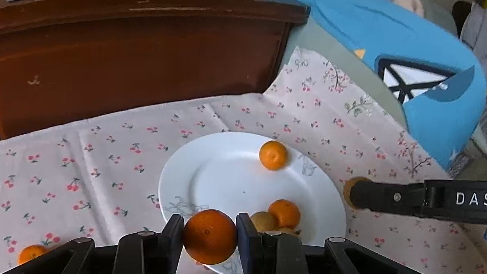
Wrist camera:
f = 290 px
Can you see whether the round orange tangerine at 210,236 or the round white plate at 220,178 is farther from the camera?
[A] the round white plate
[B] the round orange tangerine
[A] the round white plate
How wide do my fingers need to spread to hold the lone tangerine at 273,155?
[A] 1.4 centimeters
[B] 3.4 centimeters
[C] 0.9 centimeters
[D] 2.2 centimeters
[B] 3.4 centimeters
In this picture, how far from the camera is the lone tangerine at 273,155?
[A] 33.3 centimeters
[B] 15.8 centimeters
[A] 33.3 centimeters
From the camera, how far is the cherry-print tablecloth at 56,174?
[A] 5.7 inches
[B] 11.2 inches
[B] 11.2 inches
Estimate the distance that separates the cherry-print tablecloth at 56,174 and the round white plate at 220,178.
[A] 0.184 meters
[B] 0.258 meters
[A] 0.184 meters
